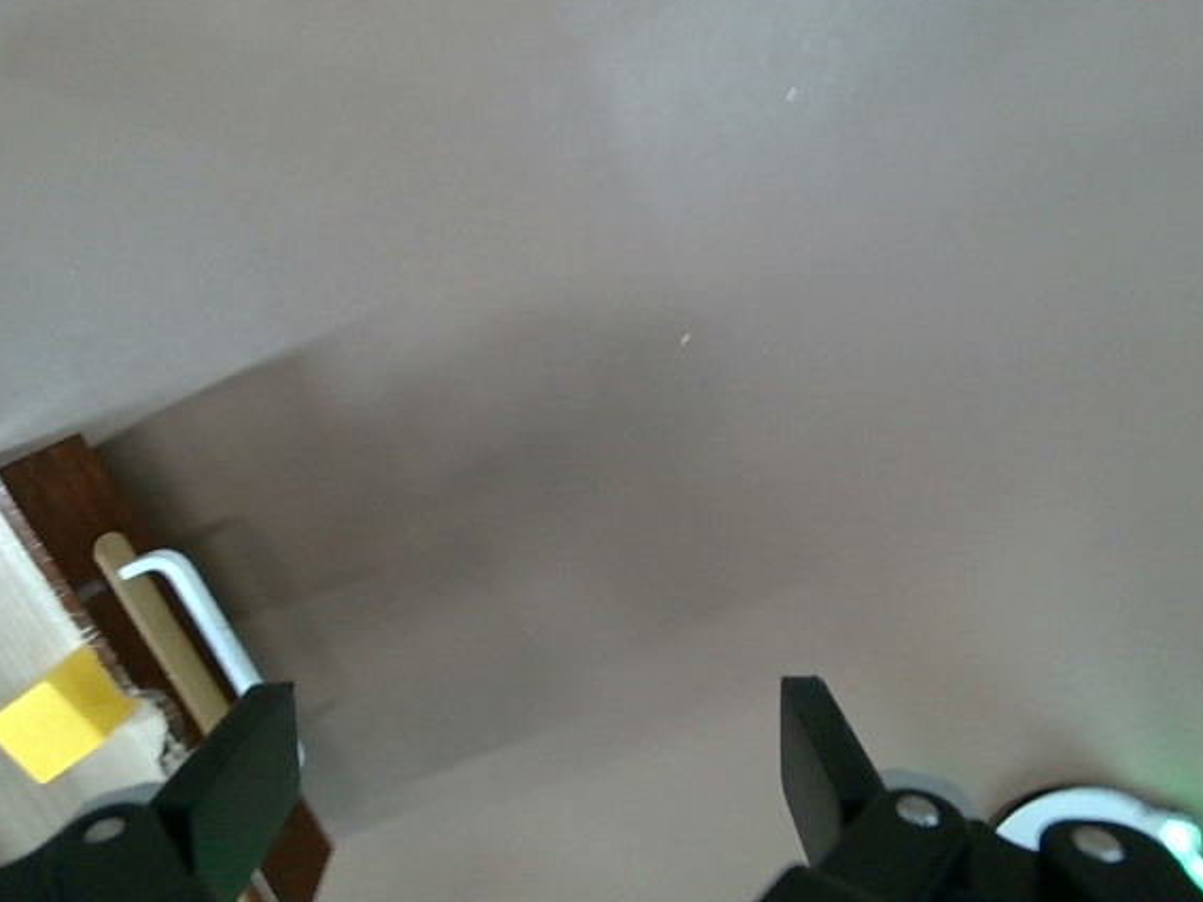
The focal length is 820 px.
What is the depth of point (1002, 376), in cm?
56.4
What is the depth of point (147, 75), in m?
0.535
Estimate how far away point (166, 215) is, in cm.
55.7
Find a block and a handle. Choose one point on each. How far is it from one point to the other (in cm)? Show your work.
Block: at (58, 714), depth ≈ 46.0 cm
Handle: at (215, 627), depth ≈ 47.1 cm
Gap in the image plane ≈ 9.6 cm
Depth gap = 47.1 - 46.0 = 1.1 cm
Straight-line distance = sqrt(gap in the image plane^2 + depth gap^2) = sqrt(9.6^2 + 1.1^2) = 9.7 cm
